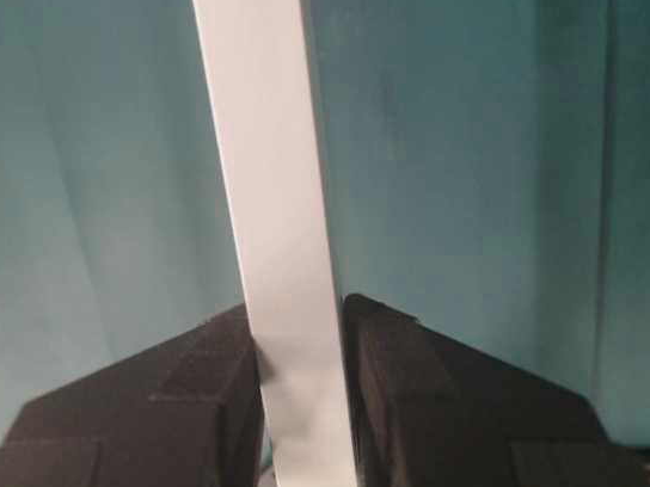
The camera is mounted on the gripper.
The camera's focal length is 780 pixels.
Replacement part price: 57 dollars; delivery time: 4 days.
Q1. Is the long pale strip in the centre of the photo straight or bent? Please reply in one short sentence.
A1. The visible part of the strip is straight.

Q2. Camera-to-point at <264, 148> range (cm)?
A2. Close to 11.3 centimeters.

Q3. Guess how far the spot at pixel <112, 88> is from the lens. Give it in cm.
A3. Roughly 46.6 centimeters from the viewpoint.

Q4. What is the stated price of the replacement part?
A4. 57 dollars

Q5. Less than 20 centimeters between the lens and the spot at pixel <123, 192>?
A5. no

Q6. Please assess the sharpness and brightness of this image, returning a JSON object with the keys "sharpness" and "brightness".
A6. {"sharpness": "soft and somewhat blurry", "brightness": "dim"}

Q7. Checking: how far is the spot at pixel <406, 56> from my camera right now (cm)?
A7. Somewhere near 44.9 centimeters.

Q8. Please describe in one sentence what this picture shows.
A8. A long, pale, flat strip runs from the top of the frame to the bottom between two dark gripper fingers, against a blue-green background with faint vertical lines.

